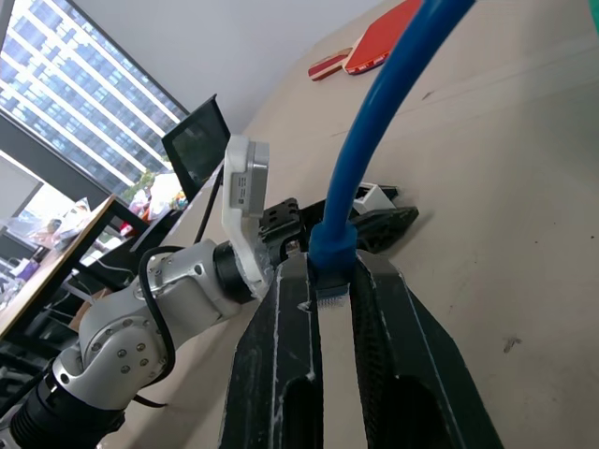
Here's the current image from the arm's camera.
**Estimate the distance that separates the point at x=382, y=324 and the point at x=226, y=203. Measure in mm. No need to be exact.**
About 159 mm.

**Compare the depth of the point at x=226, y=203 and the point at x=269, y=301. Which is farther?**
The point at x=226, y=203.

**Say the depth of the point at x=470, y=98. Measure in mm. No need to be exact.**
About 281 mm.

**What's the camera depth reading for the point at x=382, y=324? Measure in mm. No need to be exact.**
About 66 mm.

